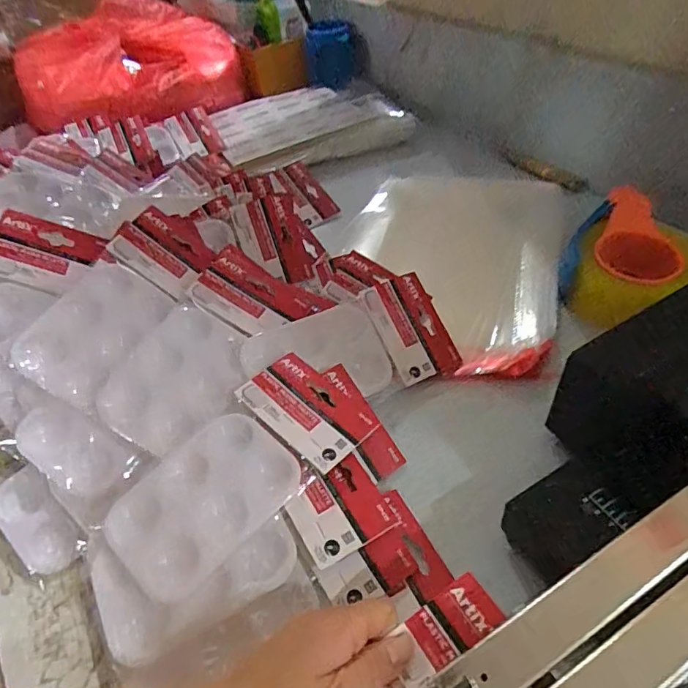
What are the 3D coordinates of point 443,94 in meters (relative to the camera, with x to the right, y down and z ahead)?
(0.159, -0.397, 0.793)

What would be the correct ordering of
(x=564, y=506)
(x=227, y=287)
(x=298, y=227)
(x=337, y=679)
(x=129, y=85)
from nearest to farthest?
(x=337, y=679) → (x=564, y=506) → (x=227, y=287) → (x=298, y=227) → (x=129, y=85)

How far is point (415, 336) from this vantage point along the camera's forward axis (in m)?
0.47

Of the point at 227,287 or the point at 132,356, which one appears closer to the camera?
the point at 132,356

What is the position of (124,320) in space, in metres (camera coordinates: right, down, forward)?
(-0.186, -0.020, 0.422)

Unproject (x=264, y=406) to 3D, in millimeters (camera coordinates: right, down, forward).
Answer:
(-62, 49, 388)

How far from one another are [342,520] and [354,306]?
195mm

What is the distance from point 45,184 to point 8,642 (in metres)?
0.47

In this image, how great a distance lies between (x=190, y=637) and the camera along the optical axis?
29.9 cm

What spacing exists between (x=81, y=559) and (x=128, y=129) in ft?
1.90

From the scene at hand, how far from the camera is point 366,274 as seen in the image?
0.51 meters

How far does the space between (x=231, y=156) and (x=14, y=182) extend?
0.954 ft

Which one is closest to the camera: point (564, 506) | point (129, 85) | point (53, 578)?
point (564, 506)

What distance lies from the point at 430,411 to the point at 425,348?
0.06 metres

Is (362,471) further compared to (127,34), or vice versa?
(127,34)

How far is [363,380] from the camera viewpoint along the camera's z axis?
1.455 ft

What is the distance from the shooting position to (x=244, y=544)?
1.061 ft

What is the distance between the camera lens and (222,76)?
0.84 meters

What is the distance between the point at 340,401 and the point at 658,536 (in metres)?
0.23

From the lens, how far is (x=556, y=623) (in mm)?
239

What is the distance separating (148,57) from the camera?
2.794 ft

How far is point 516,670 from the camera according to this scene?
229 millimetres
